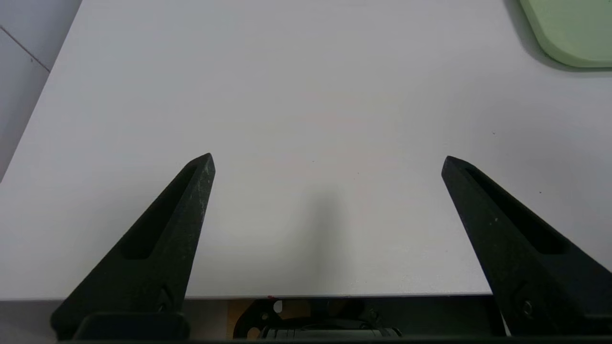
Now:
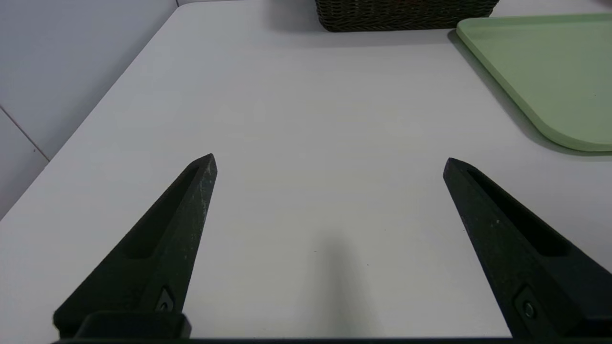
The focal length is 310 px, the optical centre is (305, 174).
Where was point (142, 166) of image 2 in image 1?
[144, 79]
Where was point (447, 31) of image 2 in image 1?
out of view
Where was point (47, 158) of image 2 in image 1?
[46, 69]
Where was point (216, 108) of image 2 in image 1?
[211, 12]
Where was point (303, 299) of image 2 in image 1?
[302, 204]
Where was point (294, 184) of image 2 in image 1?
[294, 100]
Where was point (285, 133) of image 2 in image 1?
[284, 43]
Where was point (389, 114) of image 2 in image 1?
[392, 23]
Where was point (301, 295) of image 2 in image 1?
[300, 201]
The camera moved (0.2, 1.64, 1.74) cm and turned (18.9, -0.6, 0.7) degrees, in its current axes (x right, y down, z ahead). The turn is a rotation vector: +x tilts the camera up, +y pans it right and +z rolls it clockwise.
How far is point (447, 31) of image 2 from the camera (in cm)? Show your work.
Same point in image 1: out of view, so can't triangulate
Estimated depth ≈ 42.7 cm
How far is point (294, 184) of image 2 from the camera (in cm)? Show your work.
Same point in image 1: (294, 100)
Lens distortion: small
Without the rotation = (294, 100) rotated by (-18.9, 0.6, -0.7) degrees = (297, 204)
Shift in y = 204 - 184 = 20 px
Pixels from centre = 204 - 174 = 30 px
Depth = (focal length · move down - pixels from centre · move ahead) / shift = (310 · 1.64 - 30 · 1.74) / 20 = (508.4 - 52.2) / 20 = 456.2 / 20 = 22.8 cm
